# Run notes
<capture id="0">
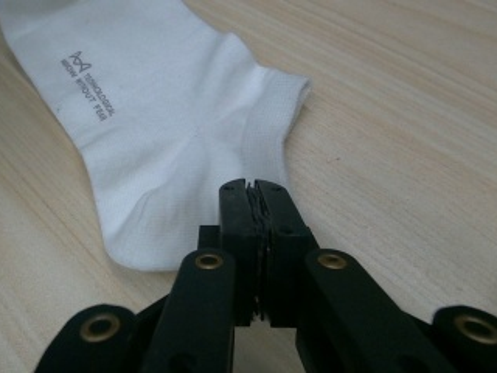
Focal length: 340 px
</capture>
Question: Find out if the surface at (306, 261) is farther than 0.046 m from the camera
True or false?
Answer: True.

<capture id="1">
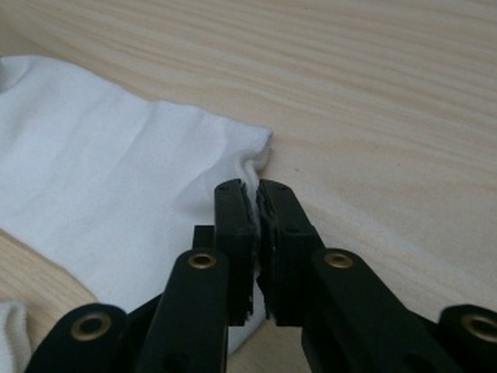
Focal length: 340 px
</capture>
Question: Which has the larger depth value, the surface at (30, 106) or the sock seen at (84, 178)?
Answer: The surface at (30, 106).

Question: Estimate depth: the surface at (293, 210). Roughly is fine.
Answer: 0.08 m.

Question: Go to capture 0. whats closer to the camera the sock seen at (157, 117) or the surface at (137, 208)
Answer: The surface at (137, 208).

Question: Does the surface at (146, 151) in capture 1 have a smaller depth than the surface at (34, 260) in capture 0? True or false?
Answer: False.

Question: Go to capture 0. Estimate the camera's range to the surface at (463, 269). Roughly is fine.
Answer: 0.11 m.

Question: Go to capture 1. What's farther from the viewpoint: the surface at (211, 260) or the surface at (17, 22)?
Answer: The surface at (17, 22).

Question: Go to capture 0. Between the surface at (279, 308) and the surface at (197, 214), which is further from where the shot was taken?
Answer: The surface at (197, 214).

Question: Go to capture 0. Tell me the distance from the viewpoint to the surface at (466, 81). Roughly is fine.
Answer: 0.14 m.

